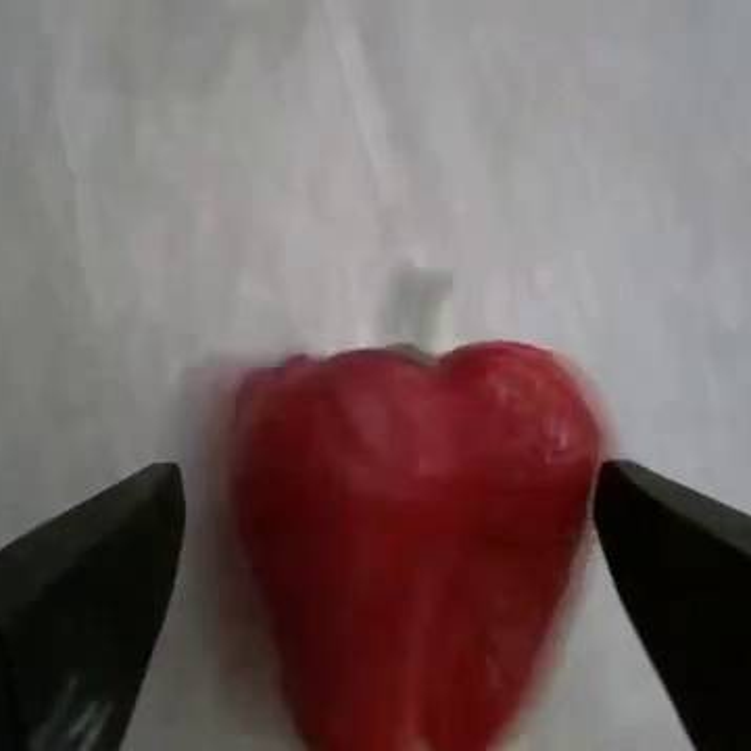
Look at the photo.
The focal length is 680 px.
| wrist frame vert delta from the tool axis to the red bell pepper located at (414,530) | down 4mm |
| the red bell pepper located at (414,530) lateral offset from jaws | right 4mm |
